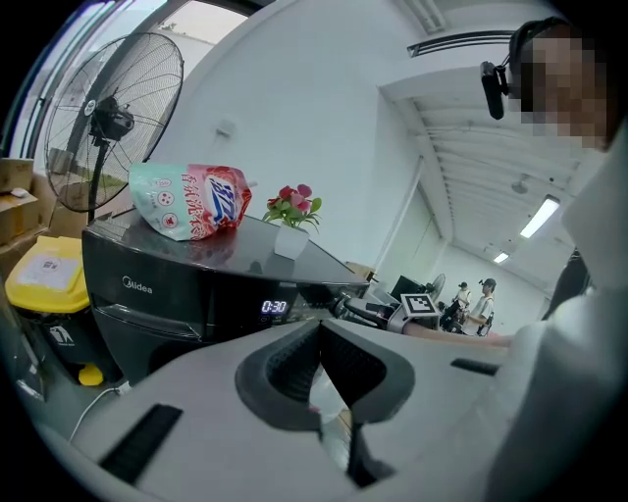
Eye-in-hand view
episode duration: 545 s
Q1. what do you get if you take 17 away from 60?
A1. 60 minus 17 is 43.

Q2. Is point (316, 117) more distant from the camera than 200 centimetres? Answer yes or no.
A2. No.

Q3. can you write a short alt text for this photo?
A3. a fisheye view from a gripper in a bright white room, facing a black appliance with things sitting on top.

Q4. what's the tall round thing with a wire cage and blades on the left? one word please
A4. fan

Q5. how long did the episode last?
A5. 545 seconds

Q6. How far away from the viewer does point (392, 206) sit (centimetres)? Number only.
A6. 165.2

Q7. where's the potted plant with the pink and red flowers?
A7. it's on top of the black midea appliance, next to the red and mint green bag.

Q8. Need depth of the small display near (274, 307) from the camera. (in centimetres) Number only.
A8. 23.0

